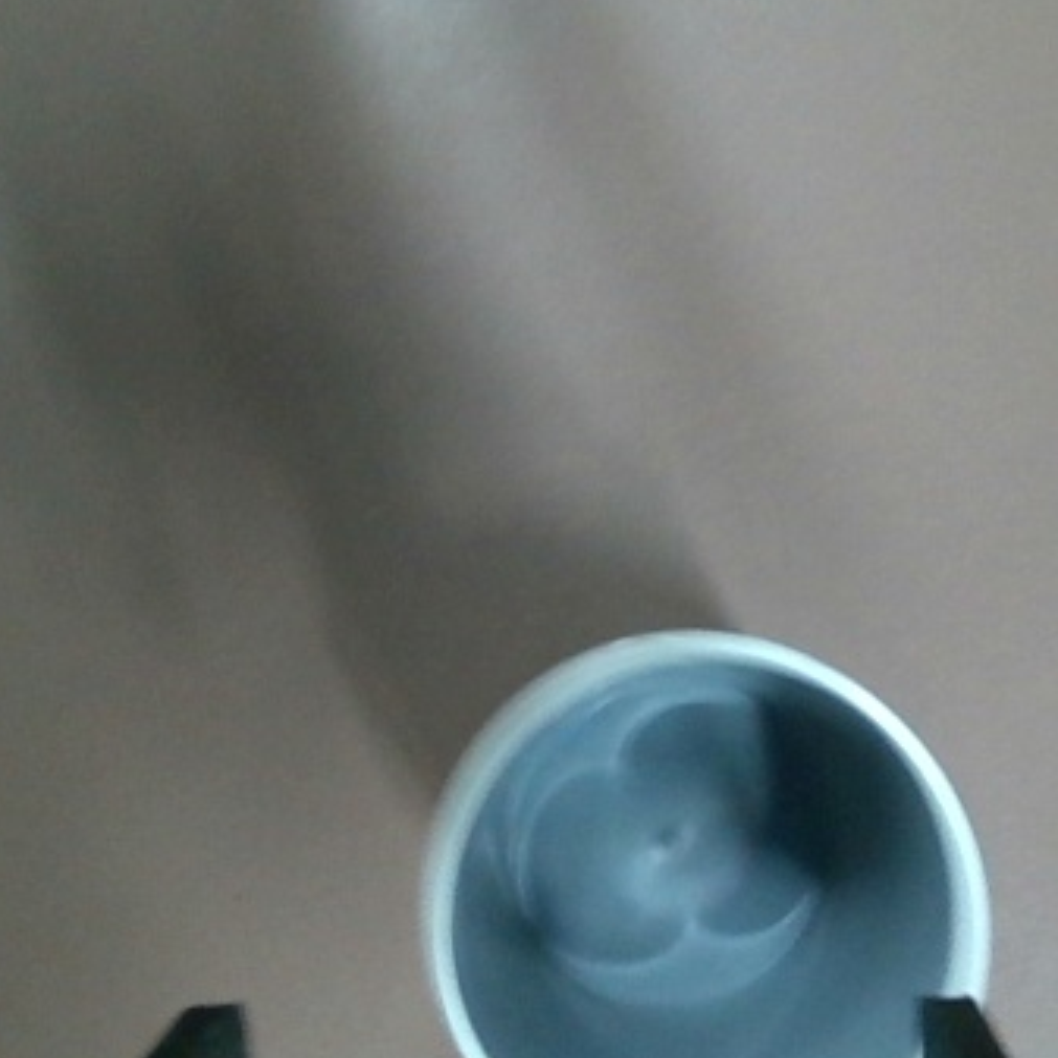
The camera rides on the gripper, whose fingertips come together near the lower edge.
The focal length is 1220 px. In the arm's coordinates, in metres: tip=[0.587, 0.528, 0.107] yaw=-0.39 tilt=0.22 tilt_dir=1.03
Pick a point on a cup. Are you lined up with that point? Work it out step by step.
Cup: pixel (704, 883)
Going straight down, the gripper lands at: (598, 910)
Gap right in the picture ≈ 0.023 m
Gap up in the picture ≈ 0.005 m
Picture right, in the arm's axes = (cos(yaw), sin(yaw)) = (cos(-0.39), sin(-0.39)) = (0.925, -0.380)
Picture up, in the arm's axes = (-sin(yaw), cos(yaw)) = (0.380, 0.925)
Move = gap right × picture right + gap up × picture up = 0.023 × (0.925, -0.380) + 0.005 × (0.380, 0.925) = (0.023, -0.004) m
Target = tip + move = (0.587, 0.528) + (0.023, -0.004) = (0.610, 0.524) m
Length of the move = √(0.023² + (-0.004)²) = 0.023 m
Lined up (within 0.02 m)? 0.023 ≥ 0.02, so no
